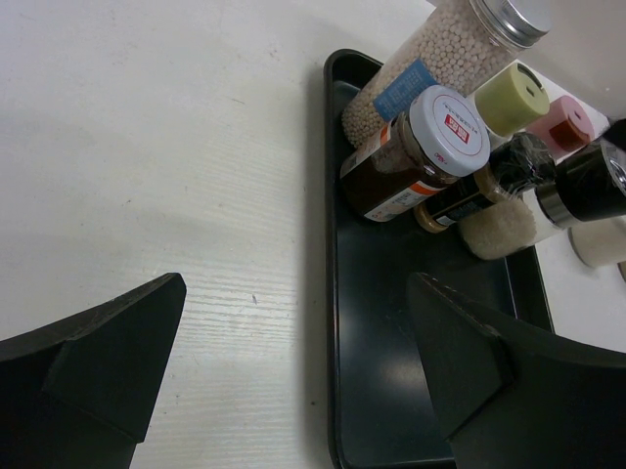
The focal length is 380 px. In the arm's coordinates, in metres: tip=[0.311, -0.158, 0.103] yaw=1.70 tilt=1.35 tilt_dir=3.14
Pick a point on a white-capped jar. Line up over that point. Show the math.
White-capped jar: at (470, 38)
Spot straight below the gripper: (217, 326)
Gap right in the picture ≈ 0.096 m
Gap up in the picture ≈ 0.156 m
Picture right, in the arm's axes = (cos(yaw), sin(yaw)) = (cos(1.70), sin(1.70)) = (-0.129, 0.992)
Picture up, in the arm's axes = (-sin(yaw), cos(yaw)) = (-0.992, -0.129)
Move = gap right · picture right + gap up · picture up = 0.096 · (-0.129, 0.992) + 0.156 · (-0.992, -0.129) = (-0.167, 0.075) m
Goal = tip + move = (0.311, -0.158) + (-0.167, 0.075) = (0.144, -0.083) m
Length of the move = √((-0.167)² + 0.075²) = 0.183 m
Lined up to begin with (within 0.02 m)? 0.183 ≥ 0.02, so no
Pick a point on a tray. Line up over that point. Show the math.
Tray: at (383, 427)
Spot straight below the gripper: (217, 326)
Gap right in the picture ≈ 0.119 m
Gap up in the picture ≈ -0.055 m
Picture right, in the arm's axes = (cos(yaw), sin(yaw)) = (cos(1.70), sin(1.70)) = (-0.129, 0.992)
Picture up, in the arm's axes = (-sin(yaw), cos(yaw)) = (-0.992, -0.129)
Move = gap right · picture right + gap up · picture up = 0.119 · (-0.129, 0.992) + (-0.055) · (-0.992, -0.129) = (0.039, 0.125) m
Goal = tip + move = (0.311, -0.158) + (0.039, 0.125) = (0.350, -0.033) m
Length of the move = √(0.039² + 0.125²) = 0.131 m
Lined up to begin with (within 0.02 m)? 0.131 ≥ 0.02, so no
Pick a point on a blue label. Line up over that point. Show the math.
Blue label: at (414, 80)
Spot straight below the gripper: (217, 326)
Gap right in the picture ≈ 0.092 m
Gap up in the picture ≈ 0.160 m
Picture right, in the arm's axes = (cos(yaw), sin(yaw)) = (cos(1.70), sin(1.70)) = (-0.129, 0.992)
Picture up, in the arm's axes = (-sin(yaw), cos(yaw)) = (-0.992, -0.129)
Move = gap right · picture right + gap up · picture up = 0.092 · (-0.129, 0.992) + 0.160 · (-0.992, -0.129) = (-0.171, 0.071) m
Goal = tip + move = (0.311, -0.158) + (-0.171, 0.071) = (0.140, -0.087) m
Length of the move = √((-0.171)² + 0.071²) = 0.185 m
Lined up to begin with (within 0.02 m)? 0.185 ≥ 0.02, so no
